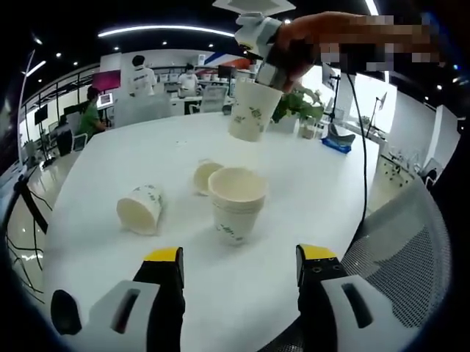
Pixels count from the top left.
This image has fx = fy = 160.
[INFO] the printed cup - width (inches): 2
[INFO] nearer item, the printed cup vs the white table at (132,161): printed cup
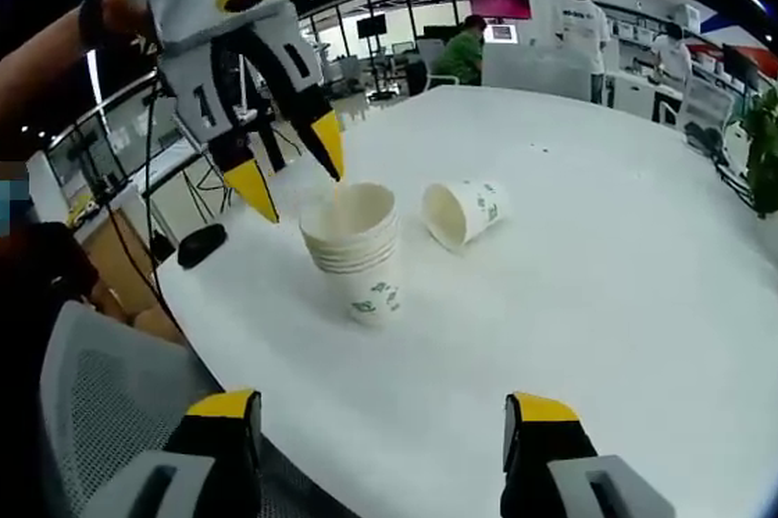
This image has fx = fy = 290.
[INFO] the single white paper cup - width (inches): 3
